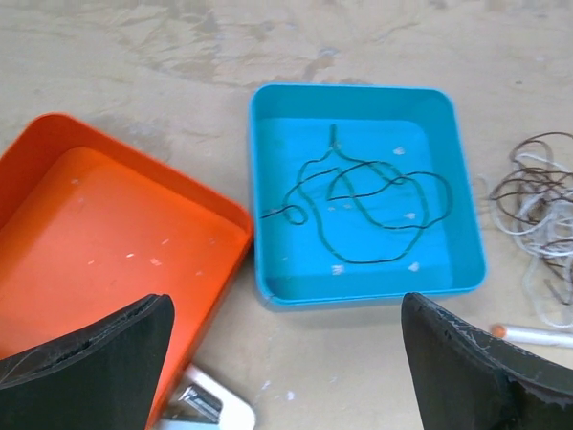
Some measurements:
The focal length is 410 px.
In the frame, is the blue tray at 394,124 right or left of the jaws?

right

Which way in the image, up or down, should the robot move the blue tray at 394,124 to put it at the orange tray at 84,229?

down

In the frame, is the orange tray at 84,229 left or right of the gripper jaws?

left

